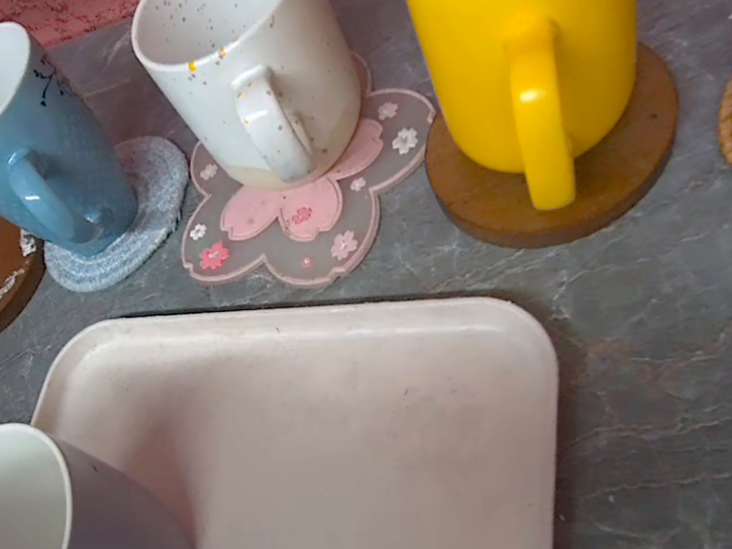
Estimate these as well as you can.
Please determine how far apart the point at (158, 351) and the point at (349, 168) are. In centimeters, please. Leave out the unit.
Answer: 13.8
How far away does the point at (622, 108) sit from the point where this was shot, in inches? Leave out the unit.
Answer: 11.9
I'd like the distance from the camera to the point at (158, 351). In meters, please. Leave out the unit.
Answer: 0.359
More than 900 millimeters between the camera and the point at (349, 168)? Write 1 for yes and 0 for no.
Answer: 0
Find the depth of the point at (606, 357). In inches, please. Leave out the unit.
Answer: 10.9
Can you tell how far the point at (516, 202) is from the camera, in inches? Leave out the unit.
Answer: 12.5
